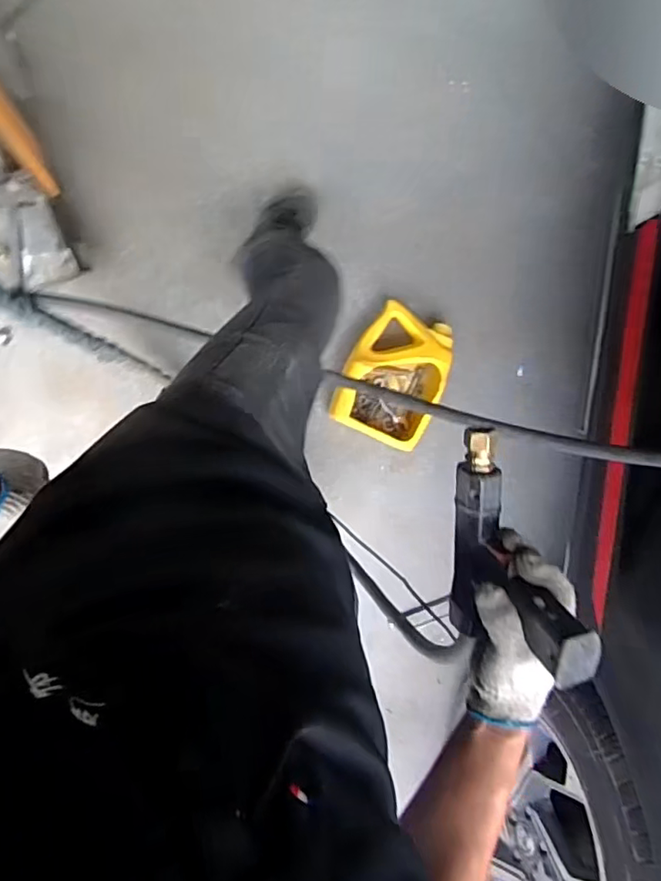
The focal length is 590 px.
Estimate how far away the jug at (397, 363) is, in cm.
129.9
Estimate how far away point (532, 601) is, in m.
0.462
